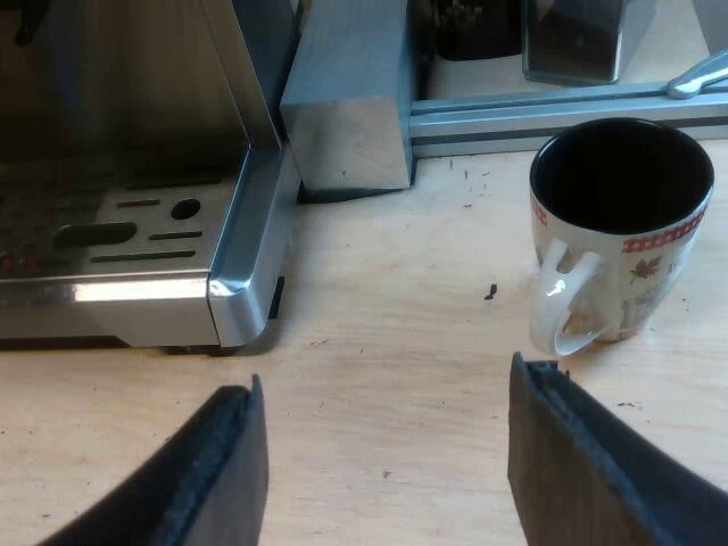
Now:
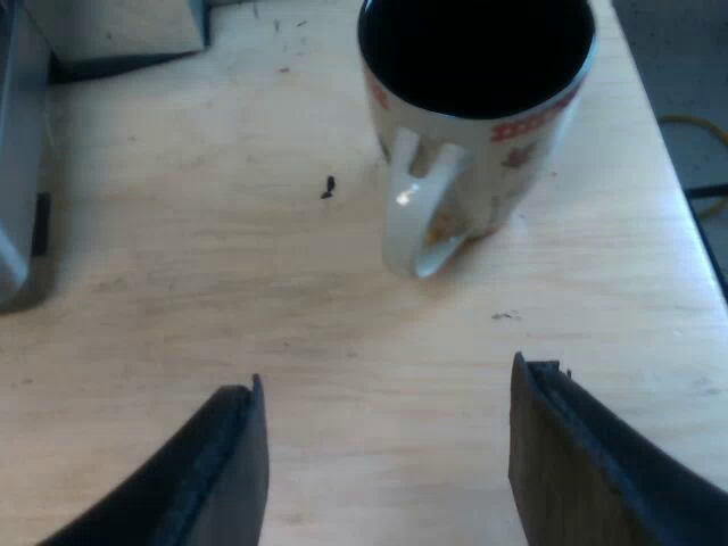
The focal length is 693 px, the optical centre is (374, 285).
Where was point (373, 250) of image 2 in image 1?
[522, 342]
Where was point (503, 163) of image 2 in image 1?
[632, 271]
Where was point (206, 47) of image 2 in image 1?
[411, 186]
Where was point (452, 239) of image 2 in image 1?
[588, 334]
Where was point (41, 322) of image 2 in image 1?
[266, 364]
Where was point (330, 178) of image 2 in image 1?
[493, 285]
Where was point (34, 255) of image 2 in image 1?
[269, 318]
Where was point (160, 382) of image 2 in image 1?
[345, 417]
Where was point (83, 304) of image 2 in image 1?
[297, 355]
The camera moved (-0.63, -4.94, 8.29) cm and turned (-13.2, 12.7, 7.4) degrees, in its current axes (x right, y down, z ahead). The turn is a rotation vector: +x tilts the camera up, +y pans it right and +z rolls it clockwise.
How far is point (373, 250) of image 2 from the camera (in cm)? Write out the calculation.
Same point in image 1: (522, 342)
Lens distortion: small
With the camera's turn undone = (522, 342) rotated by (13.2, -12.7, -7.4) degrees = (362, 172)
Shift in y = 172 - 250 = -78 px
Pixels from centre = 172 - 285 = -113 px
Depth = (focal length * move down - pixels from centre * move ahead) / shift = (693 * (-4.94) - (-113) * 8.29) / (-78) = (-3423.42 - (-936.77)) / (-78) = -2486.65 / (-78) = 31.9 cm
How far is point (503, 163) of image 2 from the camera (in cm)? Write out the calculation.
Same point in image 1: (632, 271)
Lens distortion: small
With the camera's turn undone = (632, 271) rotated by (13.2, -12.7, -7.4) degrees = (460, 90)
Shift in y = 90 - 163 = -73 px
Pixels from centre = 90 - 285 = -195 px
Depth = (focal length * move down - pixels from centre * move ahead) / shift = (693 * (-4.94) - (-195) * 8.29) / (-73) = (-3423.42 - (-1616.55)) / (-73) = -1806.87 / (-73) = 24.8 cm
